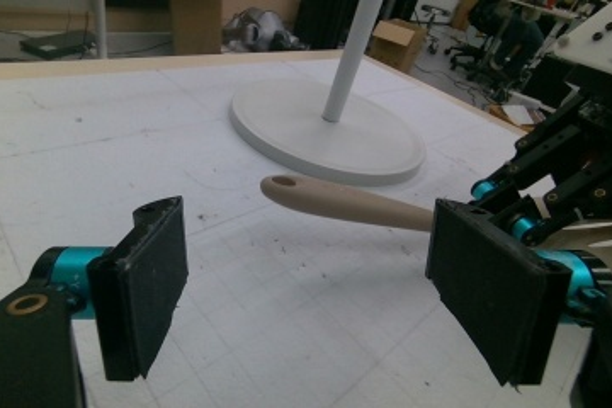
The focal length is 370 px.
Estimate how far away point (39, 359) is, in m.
0.051
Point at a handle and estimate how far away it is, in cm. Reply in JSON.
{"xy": [345, 203], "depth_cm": 20.5}
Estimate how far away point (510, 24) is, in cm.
313.1
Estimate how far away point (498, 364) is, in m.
0.074
